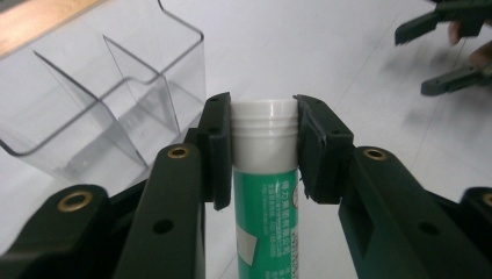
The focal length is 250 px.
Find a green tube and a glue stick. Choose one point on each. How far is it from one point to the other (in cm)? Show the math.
Green tube: at (265, 195), depth: about 8.5 cm
Glue stick: at (263, 119), depth: about 8.7 cm
Offset across the image: about 2.6 cm
Depth offset = 8.7 - 8.5 = 0.2 cm
Straight-line distance = sqrt(offset across the image^2 + depth offset^2) = sqrt(2.6^2 + 0.2^2) = 2.6 cm
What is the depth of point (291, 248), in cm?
8.8
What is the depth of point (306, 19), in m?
0.337
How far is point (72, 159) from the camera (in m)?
0.140
